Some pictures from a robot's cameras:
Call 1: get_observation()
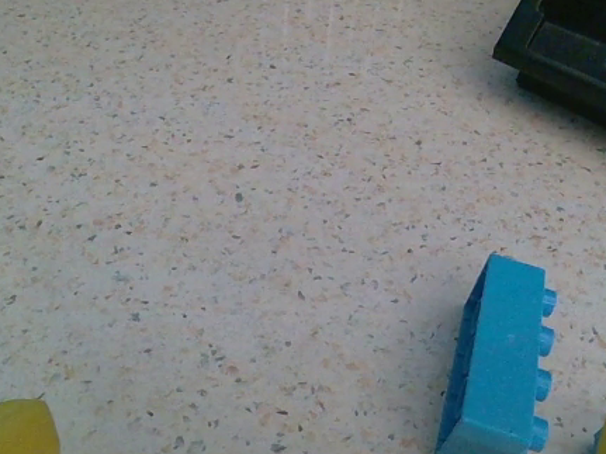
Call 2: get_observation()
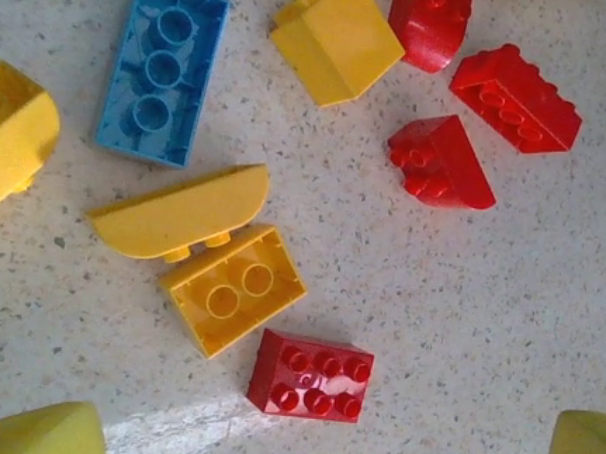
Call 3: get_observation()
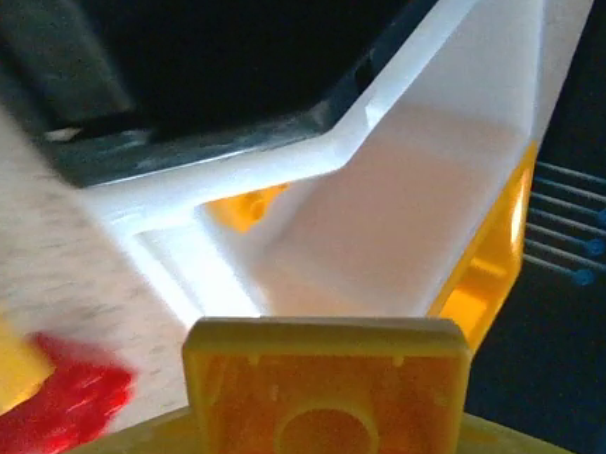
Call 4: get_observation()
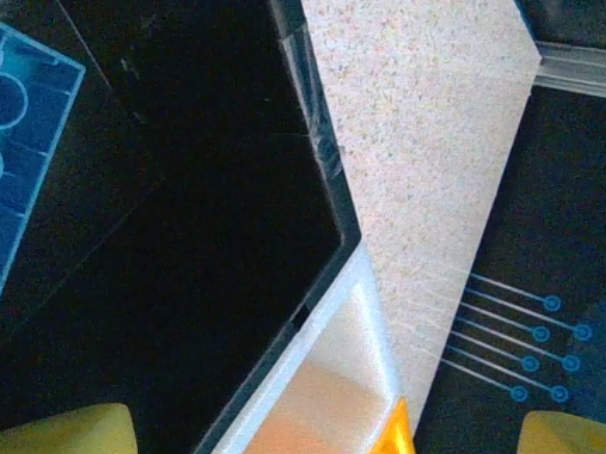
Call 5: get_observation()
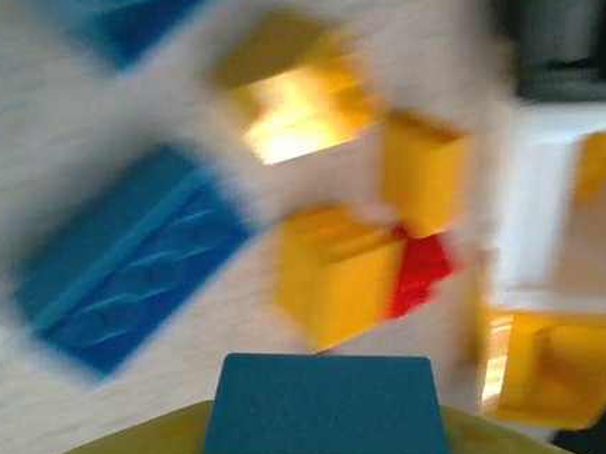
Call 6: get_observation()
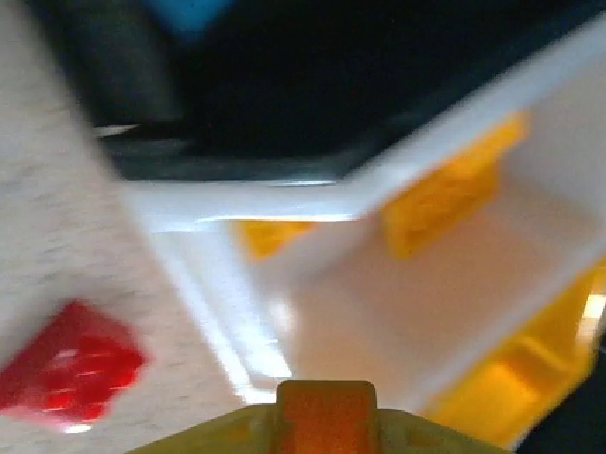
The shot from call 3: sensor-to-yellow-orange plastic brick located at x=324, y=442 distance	7.4 cm
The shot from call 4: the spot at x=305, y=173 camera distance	14.6 cm
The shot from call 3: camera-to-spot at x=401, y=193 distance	25.2 cm
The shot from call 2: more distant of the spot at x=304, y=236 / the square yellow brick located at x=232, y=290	The spot at x=304, y=236
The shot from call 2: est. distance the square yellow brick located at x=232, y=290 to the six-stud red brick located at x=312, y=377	5.5 cm
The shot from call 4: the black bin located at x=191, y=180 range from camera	18.4 cm
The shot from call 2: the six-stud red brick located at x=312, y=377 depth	23.1 cm
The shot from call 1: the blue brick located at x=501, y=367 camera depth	15.4 cm
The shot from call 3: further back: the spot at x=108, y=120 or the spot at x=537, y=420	The spot at x=537, y=420
